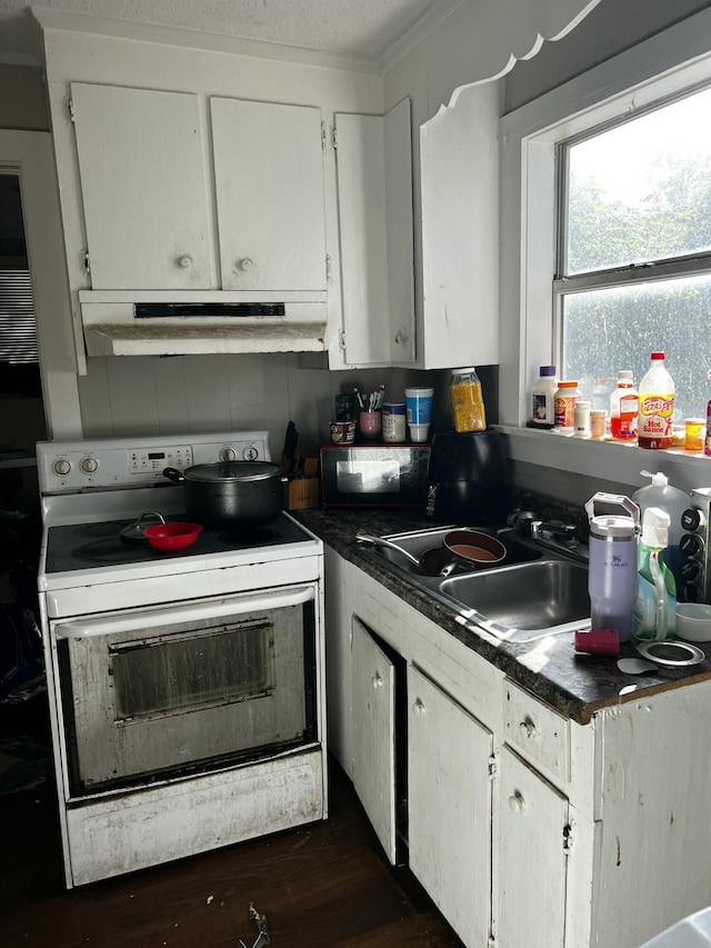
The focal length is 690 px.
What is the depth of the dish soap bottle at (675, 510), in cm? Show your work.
Edge pixels: (643, 470), (679, 598)
Real span: about 28.0 cm
Span in pixels = sqrt((679 - 643)^2 + (598 - 470)^2) = 133 px
Depth = focal length * real span / span in pixels = 690 * 28.0 / 133 = 145.3 cm
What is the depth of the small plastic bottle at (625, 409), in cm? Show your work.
Edge pixels: (624, 370), (624, 440)
Real span: about 17.4 cm
Span in pixels = 440 - 370 = 70 px
Depth = focal length * real span / span in pixels = 690 * 17.4 / 70 = 171.5 cm
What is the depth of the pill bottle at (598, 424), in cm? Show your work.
Edge pixels: (598, 409), (598, 439)
Real span: about 7.9 cm
Span in pixels = 439 - 409 = 30 px
Depth = focal length * real span / span in pixels = 690 * 7.9 / 30 = 181.7 cm
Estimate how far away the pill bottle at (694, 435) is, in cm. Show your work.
Edge pixels: (695, 418), (694, 452)
Real span: about 7.9 cm
Span in pixels = sqrt((695 - 694)^2 + (452 - 418)^2) = 34 px
Depth = focal length * real span / span in pixels = 690 * 7.9 / 34 = 160.3 cm
